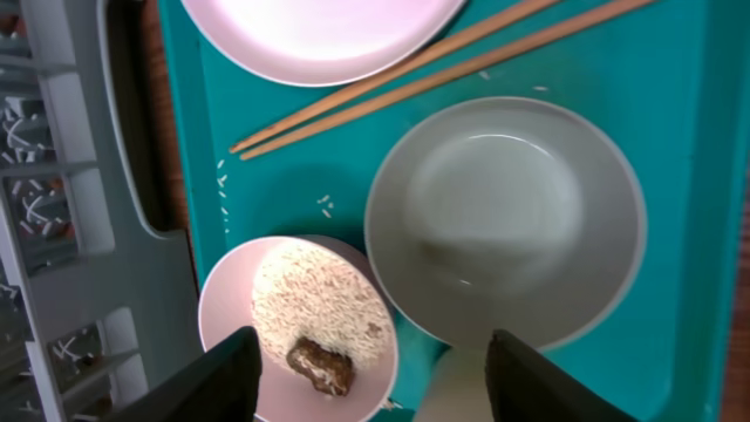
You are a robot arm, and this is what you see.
the teal tray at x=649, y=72 separation from fingertips: 192 mm
the white plate at x=308, y=42 up/down from approach axis (gripper frame): 68 mm up
the white plate at x=308, y=42 lateral displacement from the fingertips: 37 mm to the left
